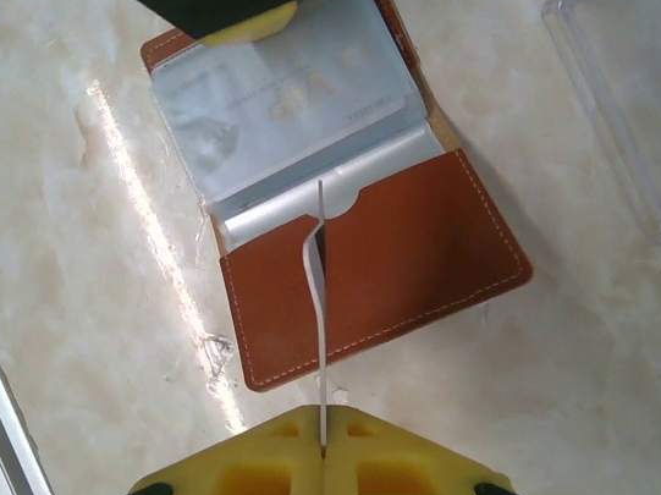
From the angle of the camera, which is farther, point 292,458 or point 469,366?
point 469,366

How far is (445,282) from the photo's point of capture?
0.523 ft

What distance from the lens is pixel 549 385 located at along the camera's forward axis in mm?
201

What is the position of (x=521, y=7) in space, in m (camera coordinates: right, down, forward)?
(0.077, -0.096, 0.193)

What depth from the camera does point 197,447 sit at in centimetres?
21.5

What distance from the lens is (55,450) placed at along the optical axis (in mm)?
220

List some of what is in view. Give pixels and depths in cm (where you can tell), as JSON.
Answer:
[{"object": "clear acrylic stand", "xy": [653, 86]}, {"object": "brown card holder", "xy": [384, 257], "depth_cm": 16.9}, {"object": "thin whitish card", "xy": [320, 293]}, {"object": "printed card", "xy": [286, 98], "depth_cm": 19.0}]

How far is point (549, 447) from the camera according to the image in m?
0.203

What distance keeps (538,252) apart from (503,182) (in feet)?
0.105

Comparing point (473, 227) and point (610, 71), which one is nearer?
point (473, 227)

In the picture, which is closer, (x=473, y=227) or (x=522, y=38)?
(x=473, y=227)

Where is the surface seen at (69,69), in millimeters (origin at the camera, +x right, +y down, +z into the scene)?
(-116, -79, 209)

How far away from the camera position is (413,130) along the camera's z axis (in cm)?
19.1

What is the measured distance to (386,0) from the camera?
0.194 m

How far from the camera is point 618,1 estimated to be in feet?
0.624

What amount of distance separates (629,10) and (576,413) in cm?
16.4

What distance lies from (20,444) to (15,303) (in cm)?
6.7

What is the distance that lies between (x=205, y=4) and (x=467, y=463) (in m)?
0.140
